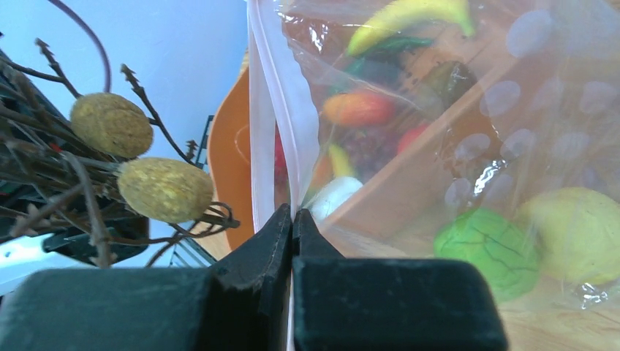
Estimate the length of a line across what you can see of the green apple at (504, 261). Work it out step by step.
Real size ≈ 9.1 cm
Endpoints: (451, 222), (534, 283)
Size in the image = √((534 - 451)² + (283 - 222)²) = 103 px
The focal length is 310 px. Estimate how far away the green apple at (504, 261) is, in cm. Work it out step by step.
Distance = focal length × real size / size in the image = 310 × 9.1 / 103 = 27.4 cm
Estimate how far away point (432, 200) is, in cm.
31.6
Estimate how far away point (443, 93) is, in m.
0.348
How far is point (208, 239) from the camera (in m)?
0.734
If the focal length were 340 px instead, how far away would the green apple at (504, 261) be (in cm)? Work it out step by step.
Distance = focal length × real size / size in the image = 340 × 9.1 / 103 = 30.0 cm
